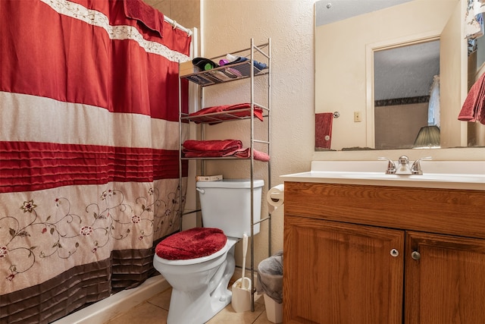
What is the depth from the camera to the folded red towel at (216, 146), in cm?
156.0
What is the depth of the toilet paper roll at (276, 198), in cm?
126.8
